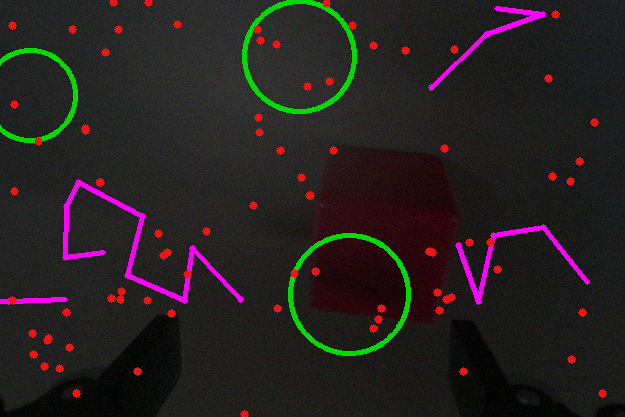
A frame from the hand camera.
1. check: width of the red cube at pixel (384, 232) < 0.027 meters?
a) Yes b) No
b) No
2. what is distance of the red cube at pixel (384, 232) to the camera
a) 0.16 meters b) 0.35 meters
a) 0.16 meters
